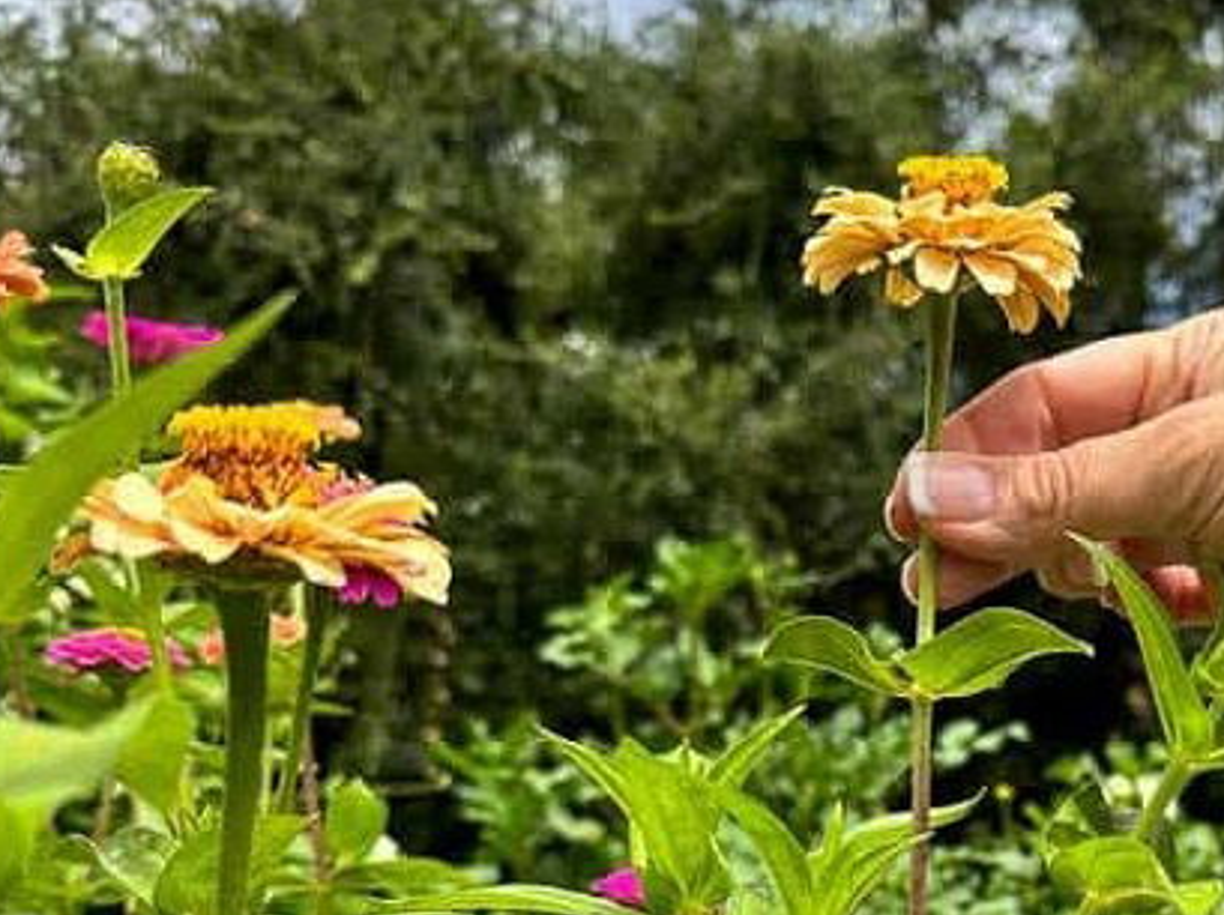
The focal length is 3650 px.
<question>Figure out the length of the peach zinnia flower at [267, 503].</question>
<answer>roughly 2.8 inches</answer>
